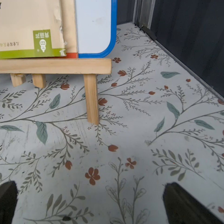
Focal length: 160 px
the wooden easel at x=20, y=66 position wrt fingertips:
Left 8 centimetres; up 4 centimetres; forward 10 centimetres.
